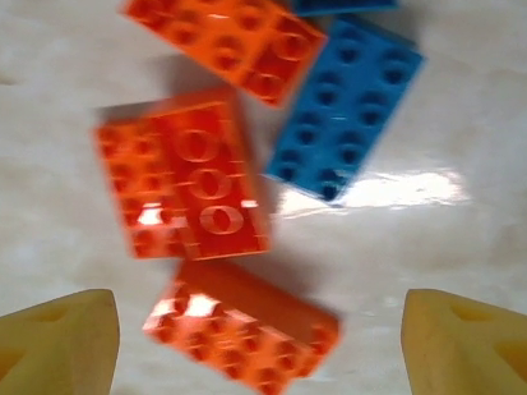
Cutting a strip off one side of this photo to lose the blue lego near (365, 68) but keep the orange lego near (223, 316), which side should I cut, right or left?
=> Right
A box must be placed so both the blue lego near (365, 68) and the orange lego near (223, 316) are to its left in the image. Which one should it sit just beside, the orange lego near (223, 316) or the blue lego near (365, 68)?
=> The blue lego
